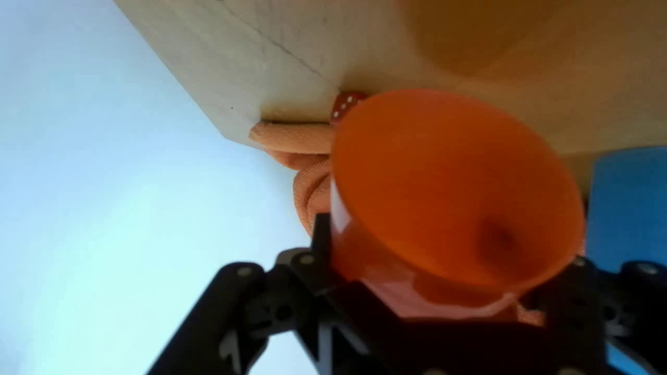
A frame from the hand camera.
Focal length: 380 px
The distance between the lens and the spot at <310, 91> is 20.0 cm.
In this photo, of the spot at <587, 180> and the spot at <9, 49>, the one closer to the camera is the spot at <587, 180>.
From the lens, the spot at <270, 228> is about 50.1 cm away.
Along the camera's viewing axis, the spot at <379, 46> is 13.3 cm out.
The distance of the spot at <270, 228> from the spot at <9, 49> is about 36.1 cm.
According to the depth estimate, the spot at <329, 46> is 14.5 cm from the camera.
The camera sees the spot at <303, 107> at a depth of 23.0 cm.
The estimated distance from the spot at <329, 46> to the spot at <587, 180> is 15.4 cm.
